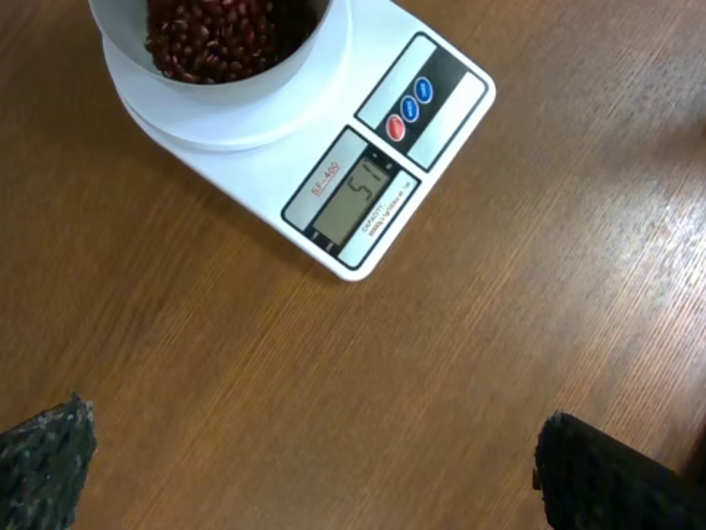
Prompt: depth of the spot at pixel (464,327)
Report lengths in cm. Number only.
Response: 29.5

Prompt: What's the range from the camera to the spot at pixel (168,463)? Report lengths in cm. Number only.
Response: 27.6

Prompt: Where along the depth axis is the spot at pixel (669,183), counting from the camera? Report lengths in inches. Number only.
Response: 12.3

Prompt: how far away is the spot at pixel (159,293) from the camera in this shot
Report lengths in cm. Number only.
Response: 28.7

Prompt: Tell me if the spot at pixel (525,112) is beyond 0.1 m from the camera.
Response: yep

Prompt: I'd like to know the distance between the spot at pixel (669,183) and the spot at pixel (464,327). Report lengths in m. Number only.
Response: 0.162

